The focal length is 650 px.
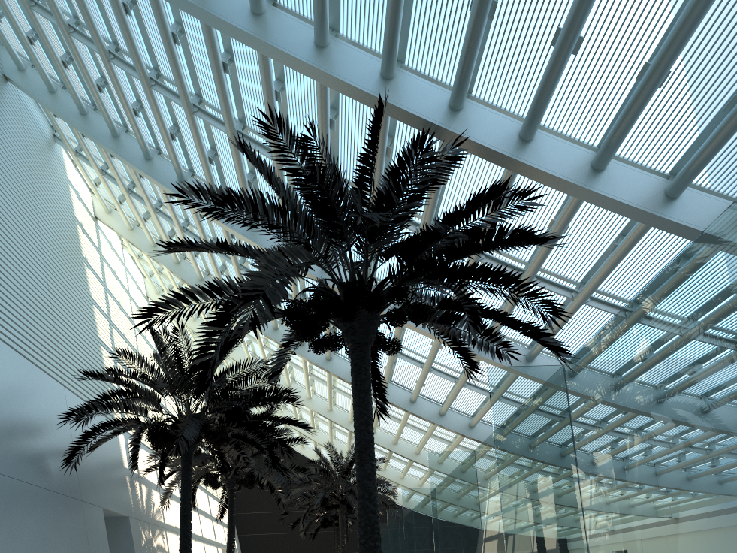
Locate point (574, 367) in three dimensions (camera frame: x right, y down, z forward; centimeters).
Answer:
(129, 56, 408)

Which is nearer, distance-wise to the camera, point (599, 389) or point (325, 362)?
point (599, 389)

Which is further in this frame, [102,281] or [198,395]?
[102,281]

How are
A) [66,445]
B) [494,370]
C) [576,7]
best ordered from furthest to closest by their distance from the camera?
[66,445] > [576,7] > [494,370]

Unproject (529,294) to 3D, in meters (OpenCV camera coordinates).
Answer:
(1.91, 0.22, 7.87)

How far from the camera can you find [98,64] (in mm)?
14198

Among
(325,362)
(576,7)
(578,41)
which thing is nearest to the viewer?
(576,7)

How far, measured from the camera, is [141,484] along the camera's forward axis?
1776 centimetres

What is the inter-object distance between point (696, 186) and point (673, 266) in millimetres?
6285

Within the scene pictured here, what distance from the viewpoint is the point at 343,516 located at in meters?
24.7

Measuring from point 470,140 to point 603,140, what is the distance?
165 cm

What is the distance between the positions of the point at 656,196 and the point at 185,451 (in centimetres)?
949

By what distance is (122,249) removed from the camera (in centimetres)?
2481

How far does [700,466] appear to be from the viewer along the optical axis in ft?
8.67

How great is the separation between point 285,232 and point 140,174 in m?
9.35

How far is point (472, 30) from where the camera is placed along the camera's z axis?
7.63 metres

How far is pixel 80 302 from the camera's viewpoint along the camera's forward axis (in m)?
17.0

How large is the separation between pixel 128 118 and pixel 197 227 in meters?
3.43

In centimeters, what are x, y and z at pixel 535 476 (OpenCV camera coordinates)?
(104, 123, 392)

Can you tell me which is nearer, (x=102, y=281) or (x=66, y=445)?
(x=66, y=445)

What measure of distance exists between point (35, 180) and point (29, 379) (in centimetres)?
615

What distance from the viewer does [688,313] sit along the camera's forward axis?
2.82 metres

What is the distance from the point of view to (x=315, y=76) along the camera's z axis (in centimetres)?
904
